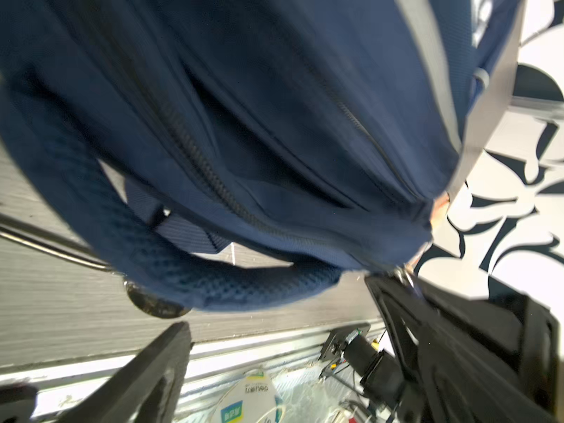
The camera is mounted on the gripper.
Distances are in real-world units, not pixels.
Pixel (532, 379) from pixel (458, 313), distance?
37 mm
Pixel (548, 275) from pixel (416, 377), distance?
727 mm
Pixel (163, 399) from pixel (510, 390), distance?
105 mm
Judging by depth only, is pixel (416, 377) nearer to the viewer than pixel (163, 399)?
nope
